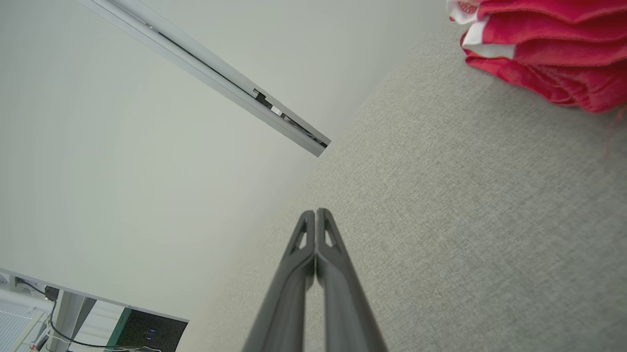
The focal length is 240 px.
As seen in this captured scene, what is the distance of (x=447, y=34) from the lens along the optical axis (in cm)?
28.1

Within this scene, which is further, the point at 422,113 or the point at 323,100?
the point at 323,100

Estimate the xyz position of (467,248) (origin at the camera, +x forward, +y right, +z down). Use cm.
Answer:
(13.9, 9.0, 4.3)

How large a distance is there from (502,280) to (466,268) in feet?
0.060

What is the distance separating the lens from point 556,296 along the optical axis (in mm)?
100

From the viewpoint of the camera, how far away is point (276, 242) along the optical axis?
36.7 cm

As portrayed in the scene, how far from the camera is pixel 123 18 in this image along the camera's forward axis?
16.86 inches

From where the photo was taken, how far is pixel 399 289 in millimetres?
161

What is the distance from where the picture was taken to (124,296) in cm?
81.9

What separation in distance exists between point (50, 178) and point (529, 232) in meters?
0.853

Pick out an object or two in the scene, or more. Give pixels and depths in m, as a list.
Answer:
- garment [548,54]: 0.107 m

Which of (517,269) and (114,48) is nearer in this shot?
(517,269)

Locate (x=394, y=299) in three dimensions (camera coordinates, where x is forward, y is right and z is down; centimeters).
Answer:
(16.0, 5.5, 8.3)

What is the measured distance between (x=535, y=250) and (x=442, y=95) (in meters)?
0.162

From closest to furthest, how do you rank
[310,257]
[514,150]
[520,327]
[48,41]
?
[310,257], [520,327], [514,150], [48,41]

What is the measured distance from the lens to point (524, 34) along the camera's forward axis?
10.7 centimetres

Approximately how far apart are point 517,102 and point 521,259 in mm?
107

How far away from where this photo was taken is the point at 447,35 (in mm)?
281
